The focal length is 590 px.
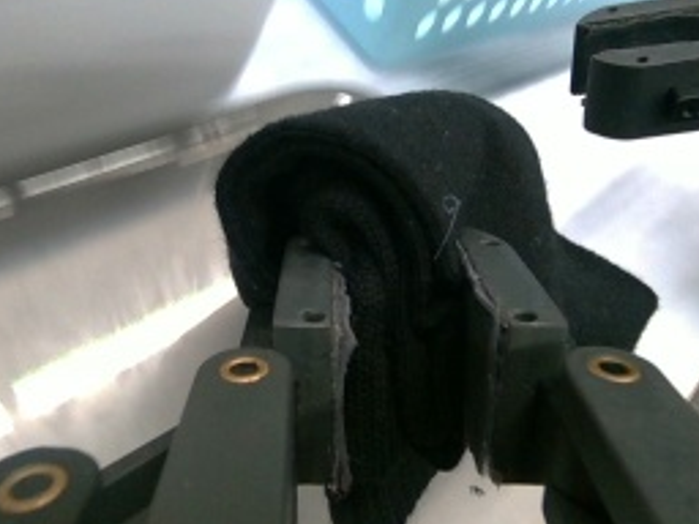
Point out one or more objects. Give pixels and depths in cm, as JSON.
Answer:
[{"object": "sock", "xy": [394, 230], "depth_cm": 8.7}]

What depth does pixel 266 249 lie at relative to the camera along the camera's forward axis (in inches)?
3.58

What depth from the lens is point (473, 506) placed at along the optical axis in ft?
0.48

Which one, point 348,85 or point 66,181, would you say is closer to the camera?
point 66,181

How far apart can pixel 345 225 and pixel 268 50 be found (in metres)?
0.14

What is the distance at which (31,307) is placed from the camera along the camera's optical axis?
12.6cm

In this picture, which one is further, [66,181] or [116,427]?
[66,181]

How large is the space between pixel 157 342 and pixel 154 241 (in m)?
0.03

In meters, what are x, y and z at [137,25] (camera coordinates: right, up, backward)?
(-0.044, 0.049, -0.120)

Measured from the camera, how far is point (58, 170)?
5.66 inches

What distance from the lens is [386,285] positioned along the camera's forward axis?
8.4 cm

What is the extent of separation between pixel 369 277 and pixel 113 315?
7.5 cm

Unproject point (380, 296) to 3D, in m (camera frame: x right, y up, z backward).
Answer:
(0.004, -0.005, -0.083)

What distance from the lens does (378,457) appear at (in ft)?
0.28

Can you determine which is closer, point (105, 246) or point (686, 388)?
point (105, 246)

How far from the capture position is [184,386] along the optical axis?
0.13 meters

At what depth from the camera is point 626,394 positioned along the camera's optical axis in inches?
2.57
